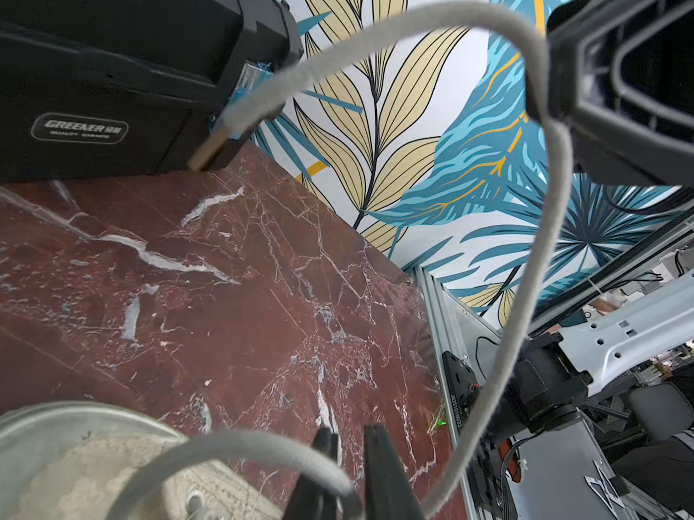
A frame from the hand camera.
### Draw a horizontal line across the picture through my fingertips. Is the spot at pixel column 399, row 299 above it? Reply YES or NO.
YES

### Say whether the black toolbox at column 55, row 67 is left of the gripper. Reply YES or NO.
YES

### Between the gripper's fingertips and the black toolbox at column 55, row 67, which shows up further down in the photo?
the gripper's fingertips

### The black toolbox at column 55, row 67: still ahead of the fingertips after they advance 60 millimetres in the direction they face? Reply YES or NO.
YES

